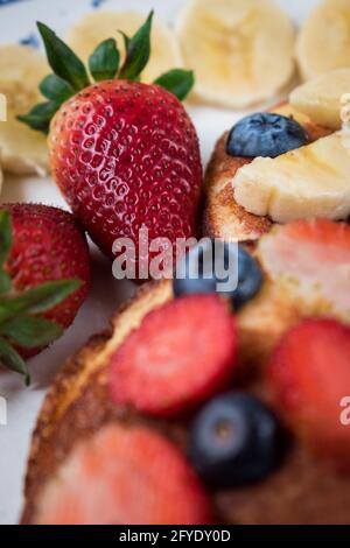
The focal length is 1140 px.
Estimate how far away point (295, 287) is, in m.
0.193
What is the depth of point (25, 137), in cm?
27.6
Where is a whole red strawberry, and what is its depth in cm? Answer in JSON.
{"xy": [121, 142], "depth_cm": 23.6}
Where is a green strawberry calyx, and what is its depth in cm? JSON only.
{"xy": [98, 71], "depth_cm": 25.0}
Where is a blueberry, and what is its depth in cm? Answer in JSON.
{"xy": [235, 441], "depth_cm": 17.0}
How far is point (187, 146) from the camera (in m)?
0.245
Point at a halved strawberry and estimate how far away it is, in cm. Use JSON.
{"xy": [124, 483], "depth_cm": 17.3}
